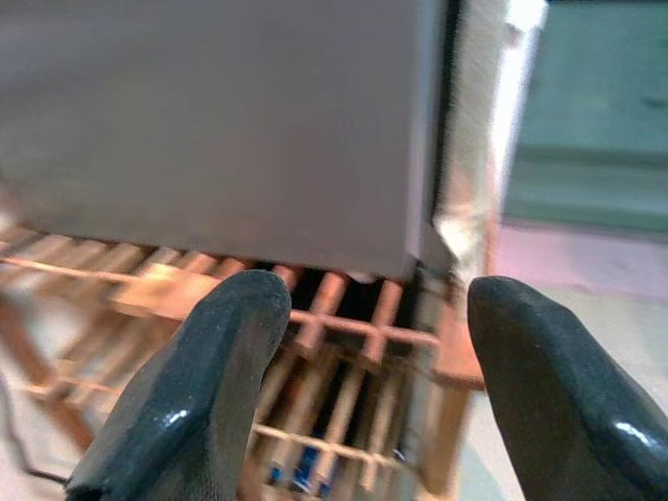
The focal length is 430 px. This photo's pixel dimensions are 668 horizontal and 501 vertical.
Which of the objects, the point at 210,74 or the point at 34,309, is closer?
the point at 210,74

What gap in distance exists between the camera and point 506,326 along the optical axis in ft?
0.271

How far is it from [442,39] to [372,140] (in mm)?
72

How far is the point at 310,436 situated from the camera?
18.40 inches

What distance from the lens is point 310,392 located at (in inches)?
19.30

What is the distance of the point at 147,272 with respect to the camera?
396 millimetres

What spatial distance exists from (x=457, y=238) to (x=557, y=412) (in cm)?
24.6

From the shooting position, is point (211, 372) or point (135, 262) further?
point (135, 262)

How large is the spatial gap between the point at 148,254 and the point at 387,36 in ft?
1.028

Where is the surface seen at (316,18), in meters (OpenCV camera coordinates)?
(-0.012, -0.133, 0.240)

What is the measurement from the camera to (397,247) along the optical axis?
12.64 inches

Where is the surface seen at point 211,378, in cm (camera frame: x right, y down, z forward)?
(-1.8, 1.8, 6.1)

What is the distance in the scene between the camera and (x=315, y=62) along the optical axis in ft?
0.836

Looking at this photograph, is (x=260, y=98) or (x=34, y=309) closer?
(x=260, y=98)

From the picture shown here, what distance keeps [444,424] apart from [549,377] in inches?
10.68

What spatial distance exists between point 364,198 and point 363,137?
47mm

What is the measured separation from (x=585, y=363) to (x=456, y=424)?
0.902 feet

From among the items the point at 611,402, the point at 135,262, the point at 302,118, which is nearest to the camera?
the point at 611,402

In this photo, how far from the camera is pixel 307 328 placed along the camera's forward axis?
328 millimetres

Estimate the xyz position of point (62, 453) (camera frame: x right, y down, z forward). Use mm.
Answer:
(-375, 274, 571)

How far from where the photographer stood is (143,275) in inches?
15.80

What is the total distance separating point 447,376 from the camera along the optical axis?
0.283 meters

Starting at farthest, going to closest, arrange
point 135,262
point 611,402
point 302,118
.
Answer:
1. point 135,262
2. point 302,118
3. point 611,402
